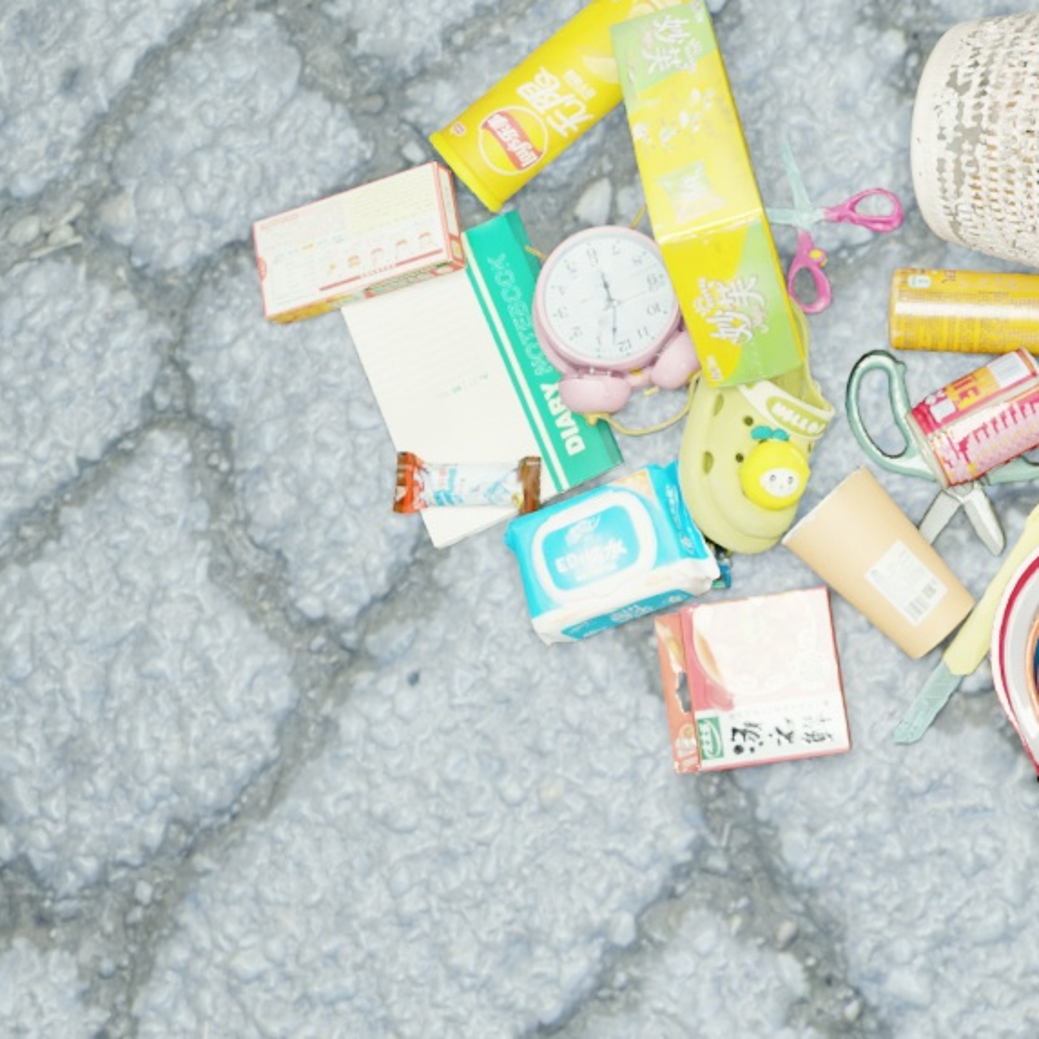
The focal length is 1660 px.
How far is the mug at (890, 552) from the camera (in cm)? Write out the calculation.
Endpoints: (821, 501), (948, 635)
Real size ≈ 12.6 cm
Size in the image = sqrt((948 - 821)^2 + (635 - 501)^2) = 185 px
Distance from the camera = focal length * real size / size in the image = 1660 * 12.6 / 185 = 113.1 cm
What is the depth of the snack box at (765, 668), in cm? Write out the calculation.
Endpoints: (664, 694), (840, 668)
Real size ≈ 12.2 cm
Size in the image = sqrt((840 - 664)^2 + (694 - 668)^2) = 178 px
Distance from the camera = focal length * real size / size in the image = 1660 * 12.2 / 178 = 113.8 cm
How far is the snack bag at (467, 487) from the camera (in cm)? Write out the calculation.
Endpoints: (395, 482), (541, 482)
Real size ≈ 10.3 cm
Size in the image = 541 - 395 = 146 px
Distance from the camera = focal length * real size / size in the image = 1660 * 10.3 / 146 = 117.1 cm
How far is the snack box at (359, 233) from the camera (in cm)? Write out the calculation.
Endpoints: (258, 277), (457, 213)
Real size ≈ 15.1 cm
Size in the image = sqrt((457 - 258)^2 + (277 - 213)^2) = 209 px
Distance from the camera = focal length * real size / size in the image = 1660 * 15.1 / 209 = 119.9 cm
